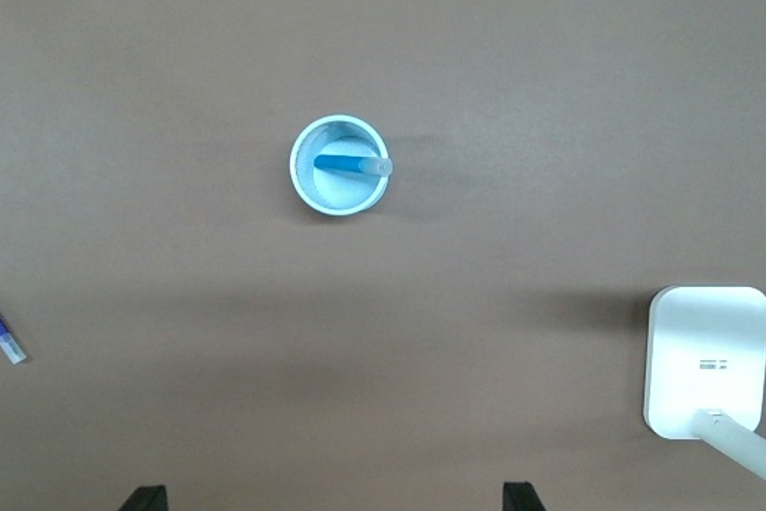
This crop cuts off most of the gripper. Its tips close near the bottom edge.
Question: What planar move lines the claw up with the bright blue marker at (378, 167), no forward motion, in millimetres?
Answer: Right 18mm, up 127mm

